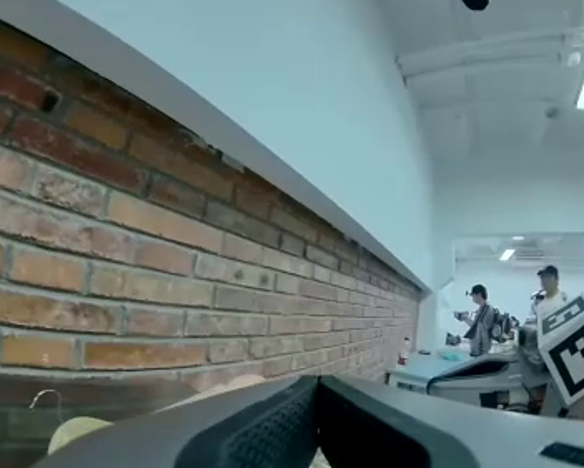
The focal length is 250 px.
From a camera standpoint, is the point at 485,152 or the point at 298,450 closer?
the point at 298,450

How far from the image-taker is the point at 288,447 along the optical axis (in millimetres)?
77

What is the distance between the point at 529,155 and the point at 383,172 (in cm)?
270.6

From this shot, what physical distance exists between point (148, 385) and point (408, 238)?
1412 mm

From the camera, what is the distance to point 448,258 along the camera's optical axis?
8.113ft

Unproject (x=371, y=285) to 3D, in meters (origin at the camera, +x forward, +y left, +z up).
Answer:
(1.257, -0.419, -0.270)

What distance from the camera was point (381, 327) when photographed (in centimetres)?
139.5

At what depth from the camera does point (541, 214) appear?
1977 millimetres

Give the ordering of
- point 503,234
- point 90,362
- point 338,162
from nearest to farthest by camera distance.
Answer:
point 90,362
point 338,162
point 503,234

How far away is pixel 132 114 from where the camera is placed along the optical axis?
0.385 m

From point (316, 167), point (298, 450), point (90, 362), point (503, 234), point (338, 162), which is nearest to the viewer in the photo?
point (298, 450)

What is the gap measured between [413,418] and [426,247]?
2290mm

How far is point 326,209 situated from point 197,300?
0.422m

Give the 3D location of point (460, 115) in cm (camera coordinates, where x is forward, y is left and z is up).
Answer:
(207.2, -162.9, 120.6)

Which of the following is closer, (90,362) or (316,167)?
(90,362)

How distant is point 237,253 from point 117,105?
376mm

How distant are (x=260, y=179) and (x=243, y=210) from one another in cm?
10.3

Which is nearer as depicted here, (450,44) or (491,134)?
(450,44)

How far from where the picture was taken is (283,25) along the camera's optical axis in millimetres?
502

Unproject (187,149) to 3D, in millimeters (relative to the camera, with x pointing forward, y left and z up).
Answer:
(475, 208, 169)

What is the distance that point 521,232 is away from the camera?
207.2cm

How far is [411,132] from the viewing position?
5.606 feet

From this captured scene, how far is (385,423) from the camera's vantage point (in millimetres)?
62
